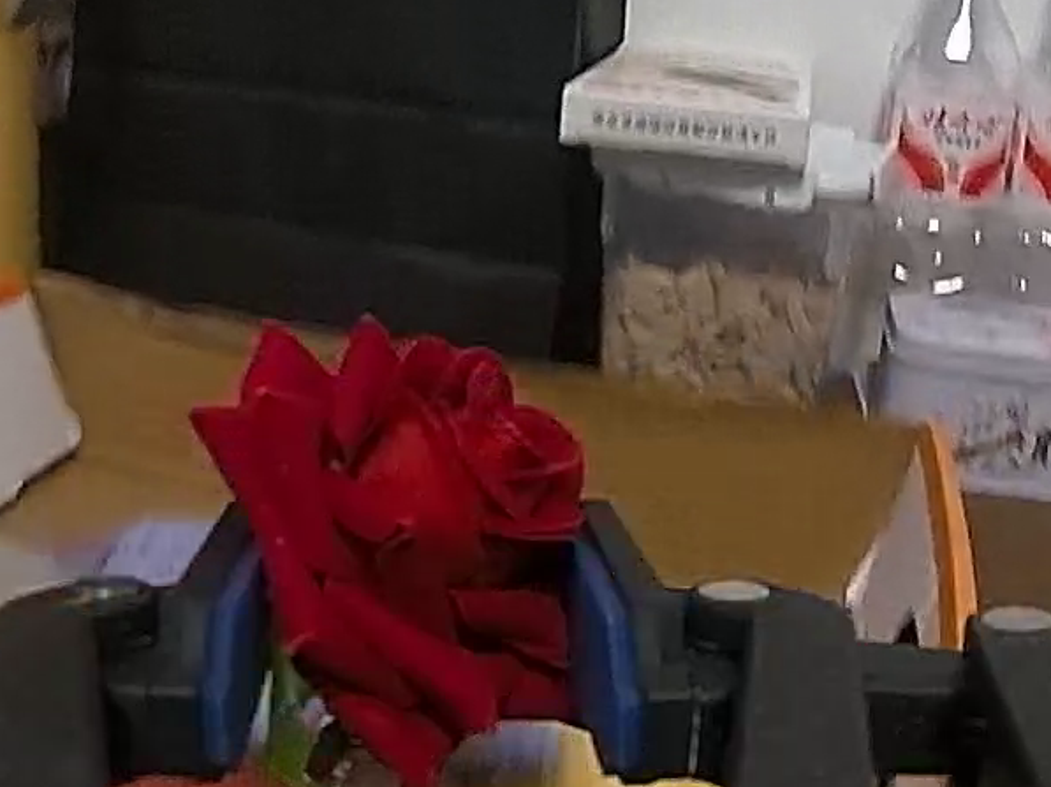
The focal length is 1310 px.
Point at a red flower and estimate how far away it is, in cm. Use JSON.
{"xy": [412, 506], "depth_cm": 12.4}
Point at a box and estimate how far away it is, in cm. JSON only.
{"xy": [1018, 386], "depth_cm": 49.3}
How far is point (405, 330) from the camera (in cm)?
59.1
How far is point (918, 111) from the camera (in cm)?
56.8
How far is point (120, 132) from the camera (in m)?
0.63
